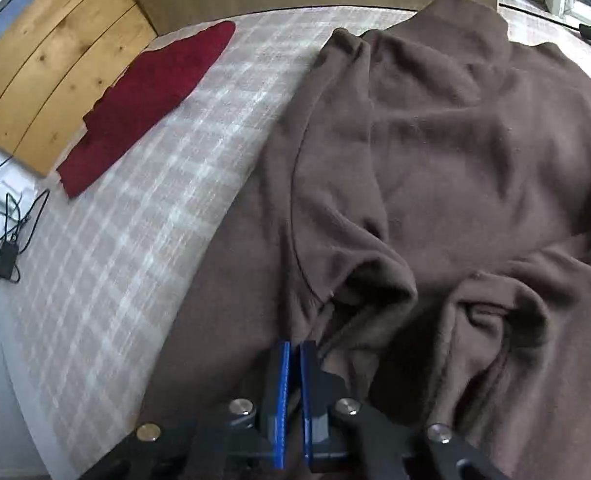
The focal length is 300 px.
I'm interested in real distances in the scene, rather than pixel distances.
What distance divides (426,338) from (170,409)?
0.13 meters

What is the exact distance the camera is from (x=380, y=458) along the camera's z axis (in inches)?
1.95

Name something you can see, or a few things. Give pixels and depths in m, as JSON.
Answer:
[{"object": "short sleeve", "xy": [371, 280], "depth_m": 0.129}, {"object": "red cloth", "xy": [146, 101], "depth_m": 0.267}, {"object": "brown garment", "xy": [463, 164], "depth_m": 0.147}]

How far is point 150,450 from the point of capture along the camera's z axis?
0.05 metres

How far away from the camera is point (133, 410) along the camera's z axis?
0.15 metres

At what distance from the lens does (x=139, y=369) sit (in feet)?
0.53

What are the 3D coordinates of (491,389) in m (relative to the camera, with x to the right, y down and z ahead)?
(0.088, 0.064, 0.099)

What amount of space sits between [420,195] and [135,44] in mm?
535

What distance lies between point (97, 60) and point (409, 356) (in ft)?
1.91

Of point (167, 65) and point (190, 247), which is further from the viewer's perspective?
point (167, 65)

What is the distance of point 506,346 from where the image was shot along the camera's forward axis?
0.11 m

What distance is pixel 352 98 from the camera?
0.18 meters

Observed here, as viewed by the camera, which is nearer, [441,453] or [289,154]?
[441,453]

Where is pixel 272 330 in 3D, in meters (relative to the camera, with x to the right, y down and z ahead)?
(-0.011, 0.042, 0.135)

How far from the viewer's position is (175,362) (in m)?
0.14

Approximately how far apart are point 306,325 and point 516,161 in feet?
0.49

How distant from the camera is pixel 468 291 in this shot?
115mm

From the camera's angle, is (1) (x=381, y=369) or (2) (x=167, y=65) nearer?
(1) (x=381, y=369)
